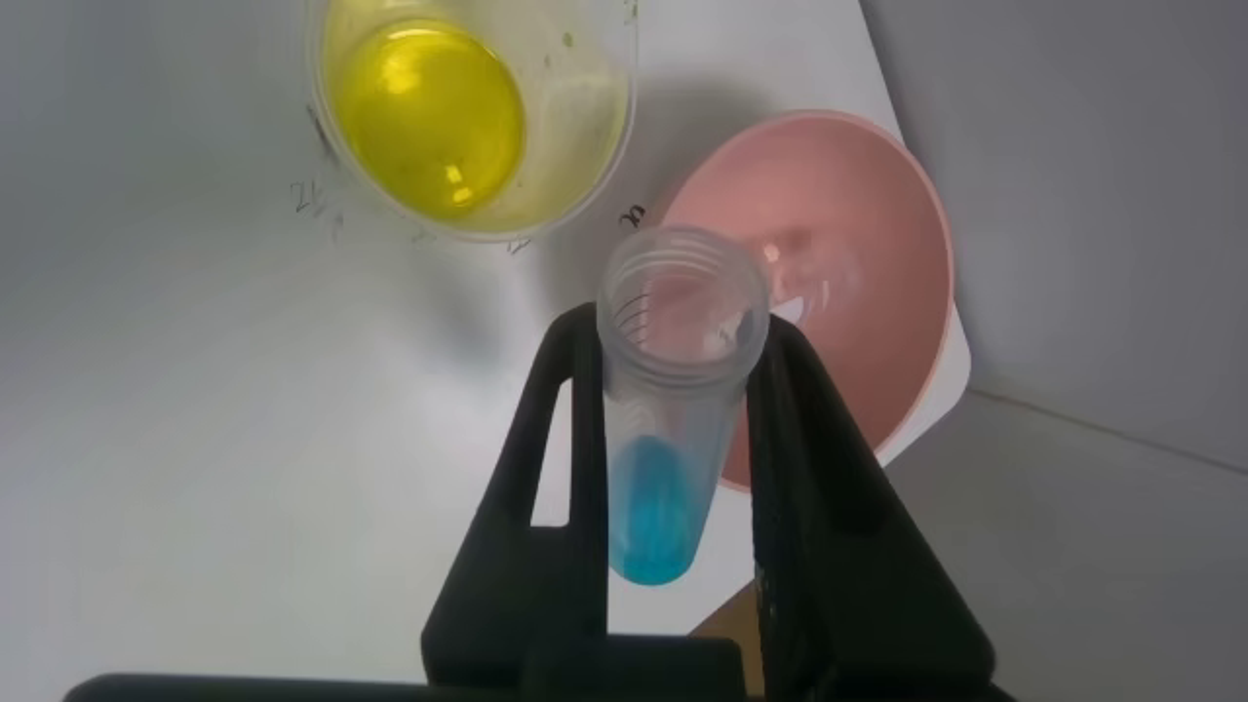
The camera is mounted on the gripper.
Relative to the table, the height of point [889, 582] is 22.2 cm.
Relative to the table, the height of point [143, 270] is 0.0 cm.
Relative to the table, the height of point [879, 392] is 5.9 cm.
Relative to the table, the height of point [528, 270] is 0.0 cm.
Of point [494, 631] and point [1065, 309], point [1065, 309] is lower.
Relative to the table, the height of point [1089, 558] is 5.5 cm.
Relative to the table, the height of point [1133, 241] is 10.2 cm.
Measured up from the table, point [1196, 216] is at 12.6 cm.
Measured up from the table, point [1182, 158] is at 12.4 cm.
